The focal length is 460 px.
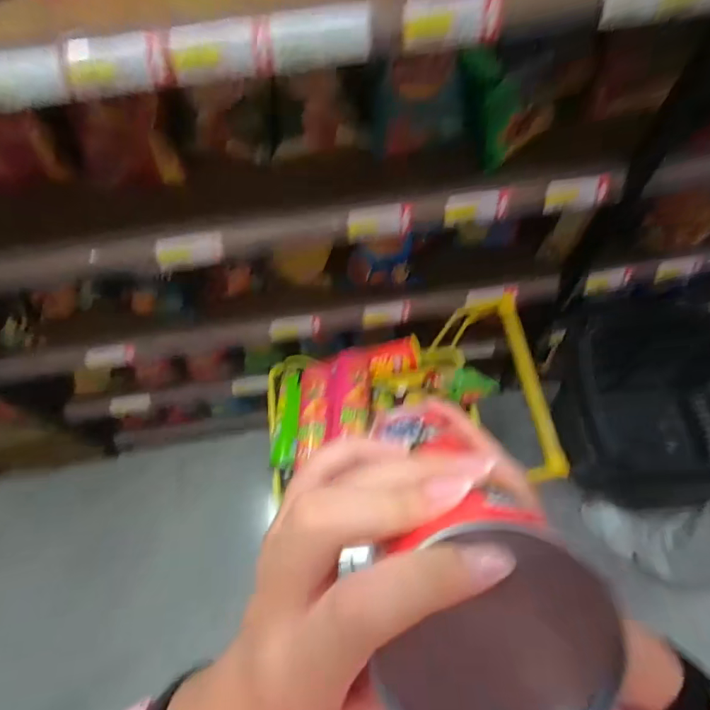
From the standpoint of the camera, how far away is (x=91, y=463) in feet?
4.449

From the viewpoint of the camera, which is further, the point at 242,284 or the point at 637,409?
the point at 637,409

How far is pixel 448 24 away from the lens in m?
0.439

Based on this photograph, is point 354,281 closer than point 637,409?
Yes

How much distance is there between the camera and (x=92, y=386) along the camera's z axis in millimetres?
1125

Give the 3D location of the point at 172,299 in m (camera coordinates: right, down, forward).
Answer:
(-0.346, -0.105, 0.880)

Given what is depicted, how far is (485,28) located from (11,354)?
965mm

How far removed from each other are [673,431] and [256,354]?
120.3cm

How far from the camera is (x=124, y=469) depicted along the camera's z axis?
139.2cm

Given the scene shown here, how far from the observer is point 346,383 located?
845 mm

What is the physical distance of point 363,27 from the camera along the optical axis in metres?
0.433

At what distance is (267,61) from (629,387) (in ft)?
4.570

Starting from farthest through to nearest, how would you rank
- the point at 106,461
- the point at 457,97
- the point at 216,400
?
the point at 106,461, the point at 216,400, the point at 457,97

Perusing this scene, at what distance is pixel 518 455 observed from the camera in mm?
1317

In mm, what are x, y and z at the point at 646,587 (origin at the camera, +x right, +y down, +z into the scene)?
(747, 595, 1187)

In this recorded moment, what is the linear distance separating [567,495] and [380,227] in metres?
0.980

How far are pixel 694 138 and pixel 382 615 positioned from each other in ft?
2.858

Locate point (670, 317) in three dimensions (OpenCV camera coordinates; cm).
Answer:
(85.6, -10.1, 125.7)

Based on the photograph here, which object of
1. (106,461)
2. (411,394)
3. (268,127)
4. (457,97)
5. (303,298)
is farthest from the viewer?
(106,461)

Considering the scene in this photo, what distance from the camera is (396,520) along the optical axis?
12.8 centimetres

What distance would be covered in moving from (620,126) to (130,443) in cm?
136.1

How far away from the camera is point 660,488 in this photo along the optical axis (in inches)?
56.20

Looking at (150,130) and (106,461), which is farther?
(106,461)
